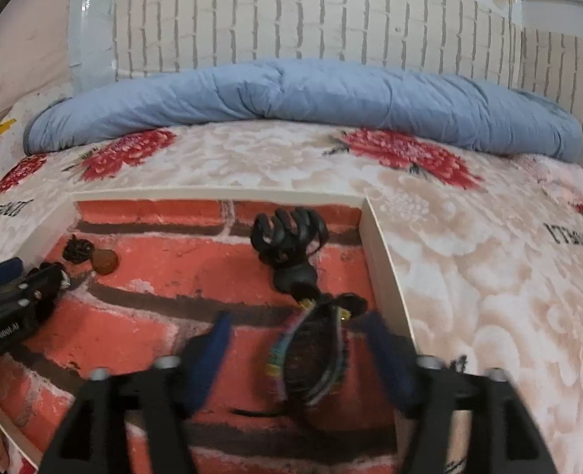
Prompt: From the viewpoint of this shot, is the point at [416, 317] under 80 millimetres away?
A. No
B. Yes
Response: A

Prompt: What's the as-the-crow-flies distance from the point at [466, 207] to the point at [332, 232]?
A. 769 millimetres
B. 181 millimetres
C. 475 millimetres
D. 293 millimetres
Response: B

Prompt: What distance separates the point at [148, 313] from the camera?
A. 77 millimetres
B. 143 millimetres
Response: B

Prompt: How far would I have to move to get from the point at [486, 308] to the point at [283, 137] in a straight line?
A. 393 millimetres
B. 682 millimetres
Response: A

